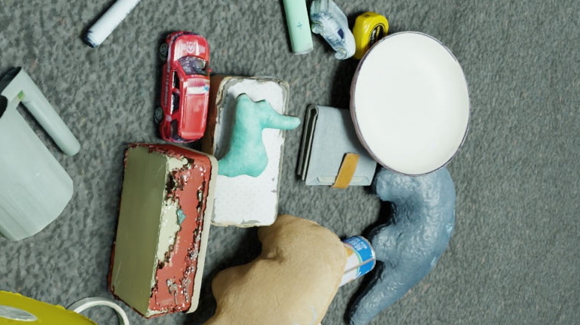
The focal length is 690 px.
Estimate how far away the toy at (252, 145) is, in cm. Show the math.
Edges: (246, 94), (222, 175)
Real span ≈ 9.0 cm
Span in pixels = √((246 − 222)² + (175 − 94)²) = 84 px
Depth = focal length × real span / span in pixels = 690 × 9.0 / 84 = 73.9 cm
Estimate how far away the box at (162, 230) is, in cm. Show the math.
Edges: (170, 144), (148, 318)
Real span ≈ 18.0 cm
Span in pixels = √((170 − 148)² + (318 − 144)²) = 175 px
Depth = focal length × real span / span in pixels = 690 × 18.0 / 175 = 71.0 cm
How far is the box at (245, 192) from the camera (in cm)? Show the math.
Edges: (249, 77), (235, 227)
Real span ≈ 16.9 cm
Span in pixels = √((249 − 235)² + (227 − 77)²) = 151 px
Depth = focal length × real span / span in pixels = 690 × 16.9 / 151 = 77.2 cm
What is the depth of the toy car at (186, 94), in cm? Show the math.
Edges: (186, 31), (179, 142)
Real span ≈ 11.9 cm
Span in pixels = √((186 − 179)² + (142 − 31)²) = 111 px
Depth = focal length × real span / span in pixels = 690 × 11.9 / 111 = 74.0 cm
